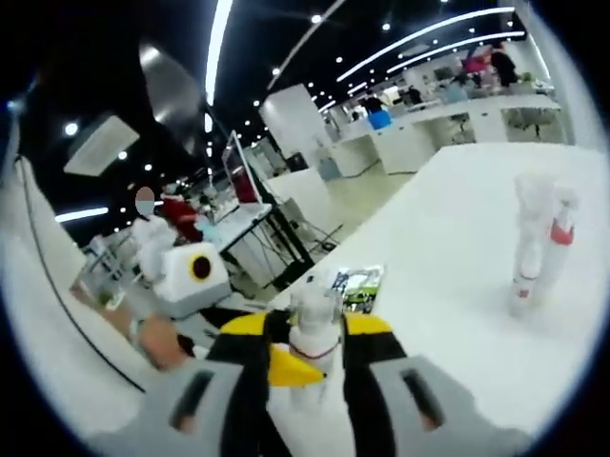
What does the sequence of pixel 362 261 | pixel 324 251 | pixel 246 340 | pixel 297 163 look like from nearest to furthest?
1. pixel 246 340
2. pixel 362 261
3. pixel 324 251
4. pixel 297 163

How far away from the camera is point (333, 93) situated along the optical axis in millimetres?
4518

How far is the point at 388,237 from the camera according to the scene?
478mm

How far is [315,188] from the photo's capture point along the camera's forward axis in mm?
2037

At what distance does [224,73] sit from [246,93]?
1142 mm

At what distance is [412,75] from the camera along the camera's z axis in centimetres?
371.4

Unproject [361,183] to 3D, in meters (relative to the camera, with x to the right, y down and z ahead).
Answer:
(0.910, -0.717, 3.168)

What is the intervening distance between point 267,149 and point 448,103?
4.26m

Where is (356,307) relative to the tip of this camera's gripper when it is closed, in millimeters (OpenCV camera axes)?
(81, 95, 211)

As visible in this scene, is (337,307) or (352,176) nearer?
(337,307)

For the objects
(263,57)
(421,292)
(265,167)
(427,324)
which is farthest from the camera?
(265,167)

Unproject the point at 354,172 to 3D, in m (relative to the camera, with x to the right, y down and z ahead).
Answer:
(0.879, -0.999, 3.544)

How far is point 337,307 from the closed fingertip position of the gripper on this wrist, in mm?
15

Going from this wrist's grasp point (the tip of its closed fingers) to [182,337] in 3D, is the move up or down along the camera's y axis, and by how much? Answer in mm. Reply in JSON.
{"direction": "down", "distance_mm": 42}

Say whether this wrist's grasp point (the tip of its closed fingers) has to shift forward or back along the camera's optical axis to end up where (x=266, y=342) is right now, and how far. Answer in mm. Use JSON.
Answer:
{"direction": "back", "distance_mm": 46}

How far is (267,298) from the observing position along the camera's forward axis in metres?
1.74

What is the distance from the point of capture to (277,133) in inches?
172.90

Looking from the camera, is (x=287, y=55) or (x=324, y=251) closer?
(x=324, y=251)

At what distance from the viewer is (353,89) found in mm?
4460

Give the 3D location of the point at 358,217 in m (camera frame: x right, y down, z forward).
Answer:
(0.599, -0.104, 2.243)

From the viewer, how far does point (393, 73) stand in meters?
4.00

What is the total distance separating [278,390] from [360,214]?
2182 mm

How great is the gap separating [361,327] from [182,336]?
0.489 ft

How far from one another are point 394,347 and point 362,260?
400 millimetres

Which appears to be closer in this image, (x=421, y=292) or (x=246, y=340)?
(x=246, y=340)

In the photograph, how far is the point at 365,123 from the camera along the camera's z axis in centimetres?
276.4

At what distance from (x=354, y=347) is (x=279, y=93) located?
16.253 feet
